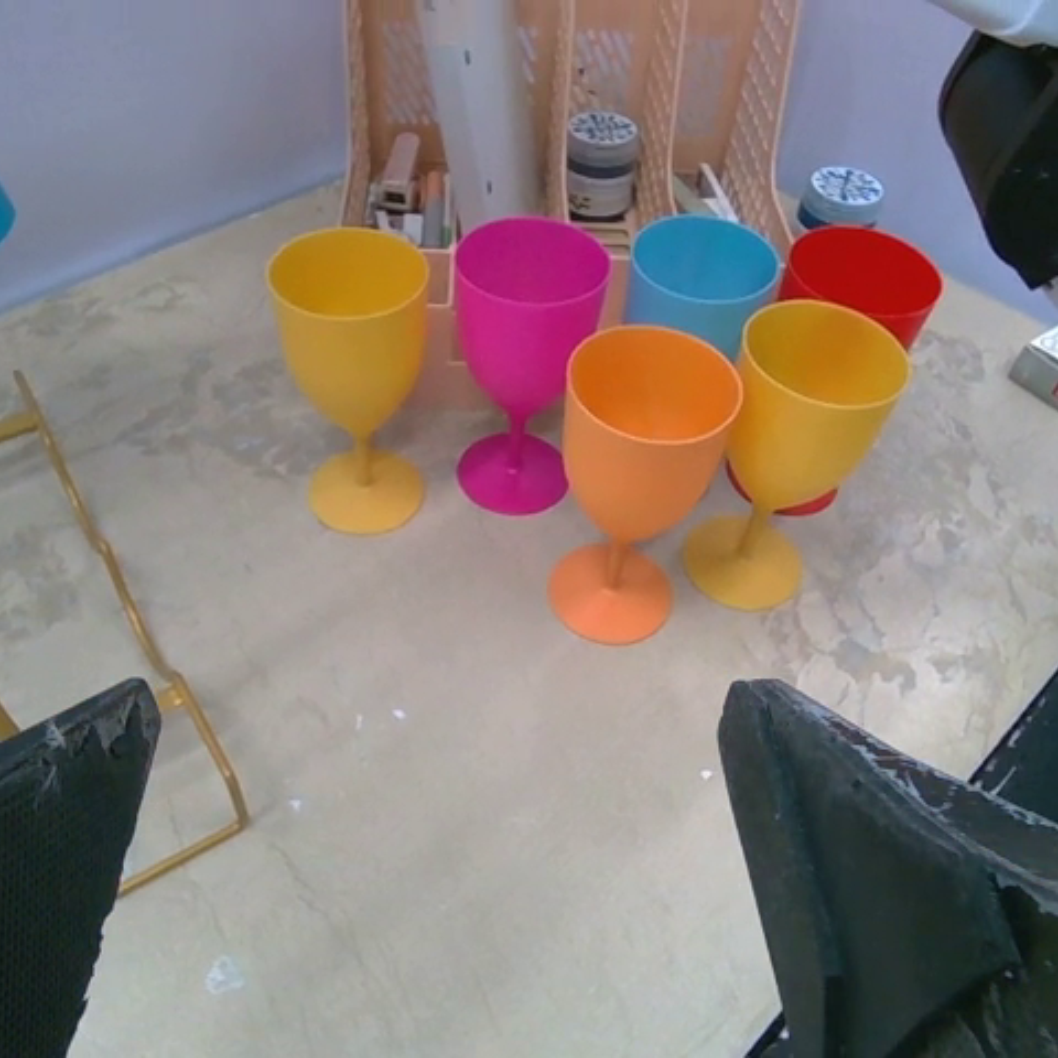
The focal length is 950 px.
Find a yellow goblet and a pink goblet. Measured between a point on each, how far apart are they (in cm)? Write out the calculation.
Yellow goblet: at (347, 276), depth: about 52.6 cm
Pink goblet: at (530, 258), depth: about 53.9 cm
Gap across the image: about 10.3 cm
Depth gap = 53.9 - 52.6 = 1.3 cm
Total distance = sqrt(gap across the image^2 + depth gap^2) = sqrt(10.3^2 + 1.3^2) = 10.4 cm
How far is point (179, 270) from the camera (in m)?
0.763
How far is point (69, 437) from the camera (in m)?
0.633
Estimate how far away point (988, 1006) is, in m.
0.079
